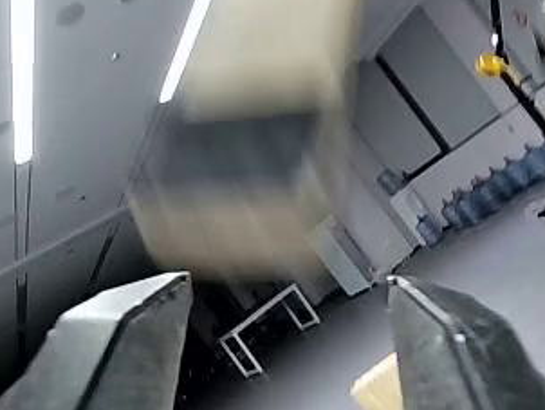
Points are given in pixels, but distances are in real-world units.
how far apart the spot at <508, 405> and the spot at <513, 392>
No need to be exact.
=> Roughly 2 mm
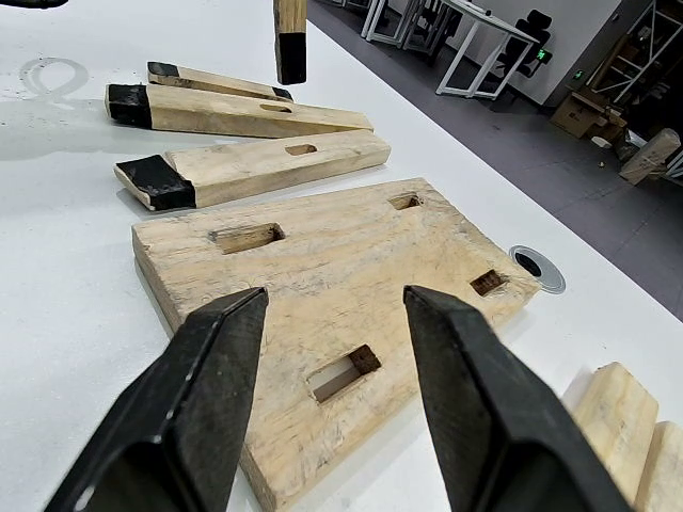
how far apart the spot at <153, 249> and the spot at <275, 447>
No need to be exact.
=> Roughly 106 mm
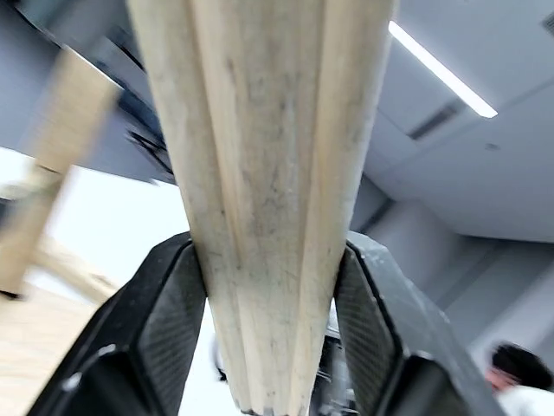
how far apart the spot at <317, 330> and the spot at <224, 180>
No need to be exact.
=> Roughly 59 mm
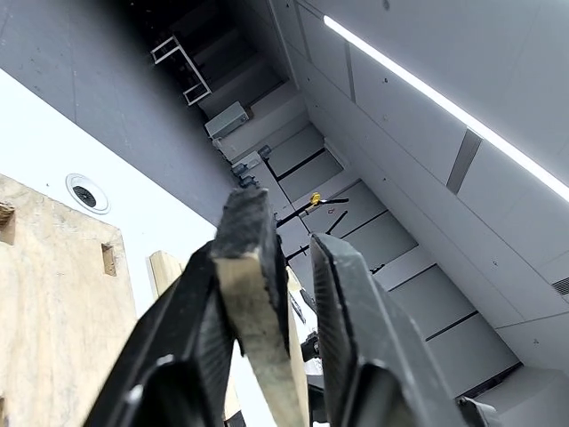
how far apart the spot at <104, 374> and the spot at <69, 127>
No need to be exact.
=> Roughly 329 mm
